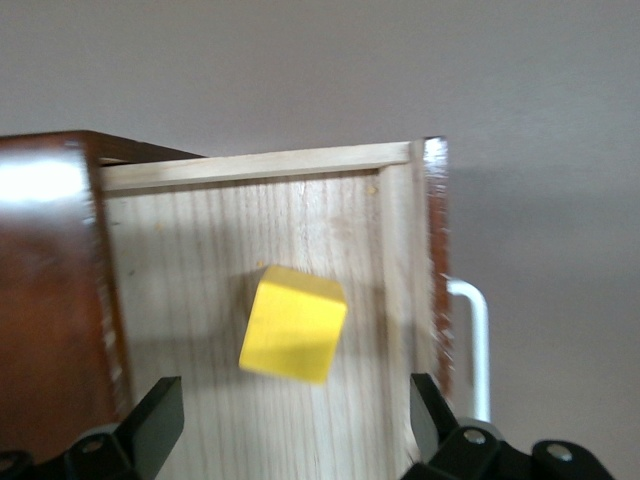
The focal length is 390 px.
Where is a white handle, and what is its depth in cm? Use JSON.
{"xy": [481, 394], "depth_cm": 23.4}
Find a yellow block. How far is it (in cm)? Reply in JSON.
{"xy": [298, 312], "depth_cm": 20.8}
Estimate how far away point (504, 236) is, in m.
0.355
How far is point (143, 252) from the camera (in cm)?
24.9
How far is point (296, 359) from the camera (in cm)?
21.4
